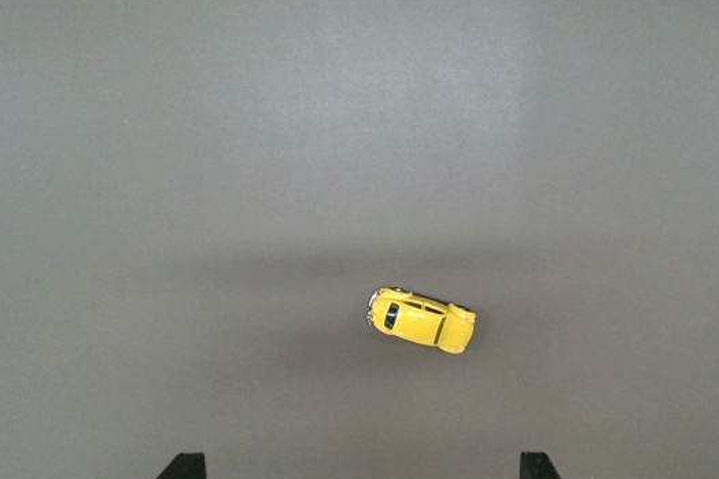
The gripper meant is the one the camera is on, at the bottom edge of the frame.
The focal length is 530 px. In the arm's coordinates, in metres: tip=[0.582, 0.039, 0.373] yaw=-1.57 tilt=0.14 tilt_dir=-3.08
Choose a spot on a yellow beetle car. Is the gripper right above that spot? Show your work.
Yellow beetle car: at (413, 317)
Spot straight below the gripper: (384, 239)
Offset right in the image ~ 0.027 m
Offset up in the image ~ -0.070 m
Image right, in the arm's axes = (cos(yaw), sin(yaw)) = (cos(-1.57), sin(-1.57)) = (0.001, -1.000)
Image up, in the arm's axes = (-sin(yaw), cos(yaw)) = (1.000, 0.001)
Move = offset right * image right + offset up * image up = 0.027 * (0.001, -1.000) + (-0.070) * (1.000, 0.001) = (-0.070, -0.027) m
Goal = tip + move = (0.582, 0.039) + (-0.070, -0.027) = (0.512, 0.012) m
Distance to move = sqrt((-0.070)**2 + (-0.027)**2) = 0.075 m
Lined up (within 0.02 m)? 0.075 >= 0.02, so no
